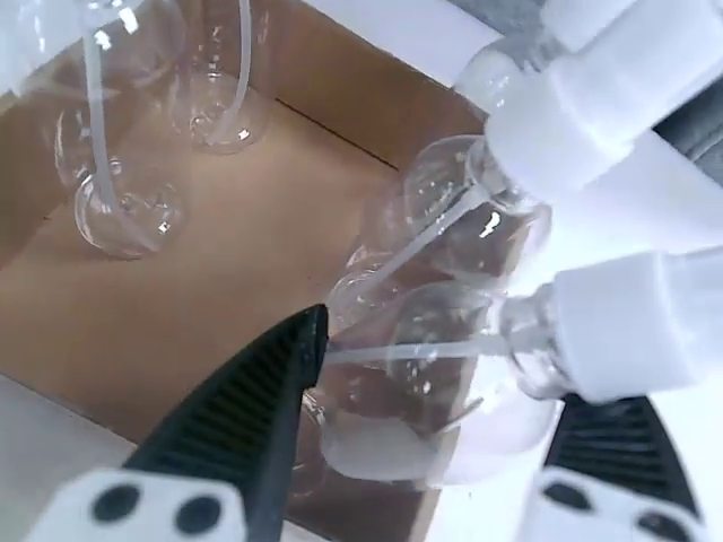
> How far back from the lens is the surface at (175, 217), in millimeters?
Roughly 209 mm from the viewpoint.
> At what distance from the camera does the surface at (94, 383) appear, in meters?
Looks like 0.17 m.
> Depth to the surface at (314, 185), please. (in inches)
I'd say 9 in.
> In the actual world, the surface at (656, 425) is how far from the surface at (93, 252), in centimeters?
About 19 cm, straight-line.
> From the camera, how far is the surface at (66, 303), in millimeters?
182 mm, roughly.
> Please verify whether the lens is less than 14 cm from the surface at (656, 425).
Yes
